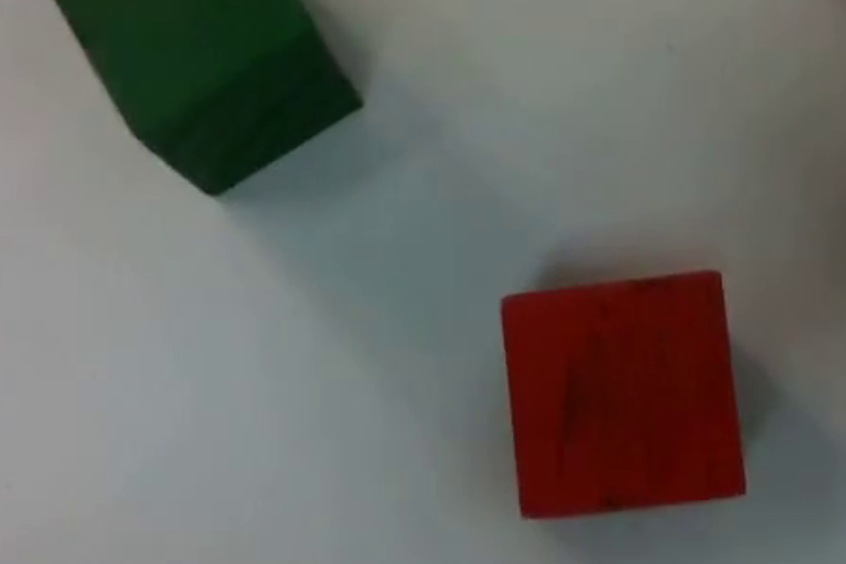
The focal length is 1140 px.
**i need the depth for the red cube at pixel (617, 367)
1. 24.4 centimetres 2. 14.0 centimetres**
1. 24.4 centimetres

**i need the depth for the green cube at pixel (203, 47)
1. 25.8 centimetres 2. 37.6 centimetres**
1. 25.8 centimetres

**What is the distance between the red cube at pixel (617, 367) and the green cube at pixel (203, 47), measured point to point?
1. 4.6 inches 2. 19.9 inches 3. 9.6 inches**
1. 4.6 inches

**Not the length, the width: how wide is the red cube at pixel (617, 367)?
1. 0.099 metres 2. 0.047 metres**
2. 0.047 metres

